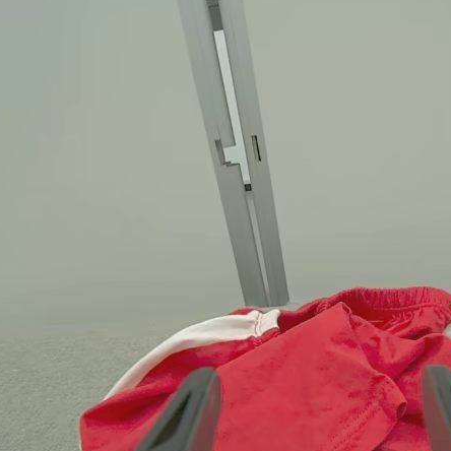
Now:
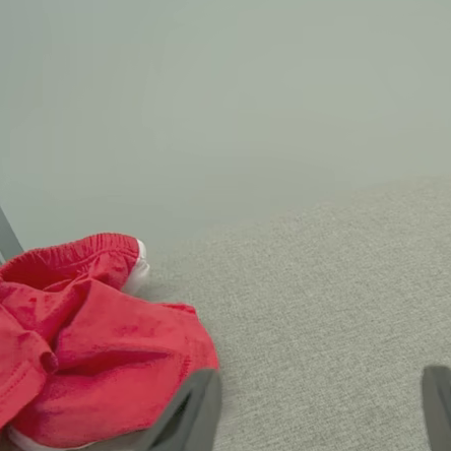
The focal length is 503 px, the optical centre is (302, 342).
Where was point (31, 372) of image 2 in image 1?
[381, 413]
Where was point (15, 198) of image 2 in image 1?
[289, 225]
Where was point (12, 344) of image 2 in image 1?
[367, 383]
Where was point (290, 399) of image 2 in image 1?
out of view
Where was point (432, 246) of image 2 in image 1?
out of view
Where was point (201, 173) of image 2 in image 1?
out of view
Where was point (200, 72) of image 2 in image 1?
out of view
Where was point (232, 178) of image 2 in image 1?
out of view
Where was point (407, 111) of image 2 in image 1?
out of view
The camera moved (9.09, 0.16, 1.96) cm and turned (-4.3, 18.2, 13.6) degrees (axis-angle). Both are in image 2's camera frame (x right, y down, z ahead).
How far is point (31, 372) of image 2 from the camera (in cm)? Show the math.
In image 1: (381, 413)
Lens distortion: small
With the camera's turn undone = (381, 413) rotated by (4.3, -18.2, -13.6) degrees = (231, 373)
Shift in x = 231 - 31 = 200 px
Pixels from centre = 231 - 302 = -71 px
Depth = (focal length * move right - pixels from centre * move ahead) / shift = (503 * 9.09 - (-71) * 1.96) / 200 = (4572.27 - (-139.16)) / 200 = 4711.43 / 200 = 23.6 cm
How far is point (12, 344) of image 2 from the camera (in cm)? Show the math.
In image 1: (367, 383)
Lens distortion: small
With the camera's turn undone = (367, 383) rotated by (4.3, -18.2, -13.6) degrees = (211, 348)
Shift in x = 211 - 12 = 199 px
Pixels from centre = 211 - 302 = -91 px
Depth = (focal length * move right - pixels from centre * move ahead) / shift = (503 * 9.09 - (-91) * 1.96) / 199 = (4572.27 - (-178.36)) / 199 = 4750.63 / 199 = 23.9 cm
